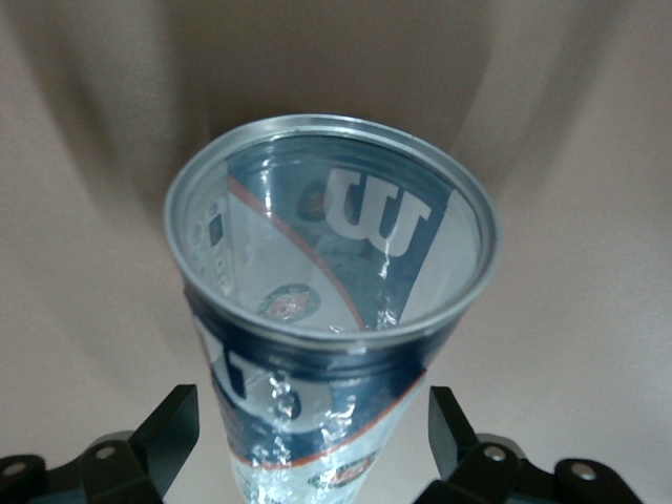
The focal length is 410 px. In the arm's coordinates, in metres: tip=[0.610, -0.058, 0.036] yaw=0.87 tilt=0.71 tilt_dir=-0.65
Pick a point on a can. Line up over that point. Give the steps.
Can: at (334, 242)
Spot straight below the gripper: (312, 320)
Gap right in the picture ≈ 0.012 m
Gap up in the picture ≈ 0.054 m
Picture right, in the arm's axes = (cos(yaw), sin(yaw)) = (cos(0.87), sin(0.87)) = (0.645, 0.764)
Picture up, in the arm's axes = (-sin(yaw), cos(yaw)) = (-0.764, 0.645)
Move = gap right × picture right + gap up × picture up = 0.012 × (0.645, 0.764) + 0.054 × (-0.764, 0.645) = (-0.034, 0.044) m
Target = tip + move = (0.610, -0.058) + (-0.034, 0.044) = (0.576, -0.014) m
Distance to move = √((-0.034)² + 0.044²) = 0.056 m
Lined up before moving (within 0.02 m)? 0.056 ≥ 0.02, so no
